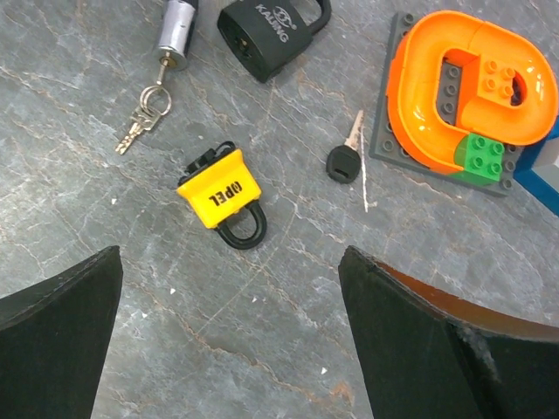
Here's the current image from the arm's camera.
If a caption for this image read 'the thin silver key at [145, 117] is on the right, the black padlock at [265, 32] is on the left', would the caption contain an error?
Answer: Yes
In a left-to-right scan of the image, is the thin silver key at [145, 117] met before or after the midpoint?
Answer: Before
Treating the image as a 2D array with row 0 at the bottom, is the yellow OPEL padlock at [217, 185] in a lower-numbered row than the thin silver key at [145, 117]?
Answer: Yes
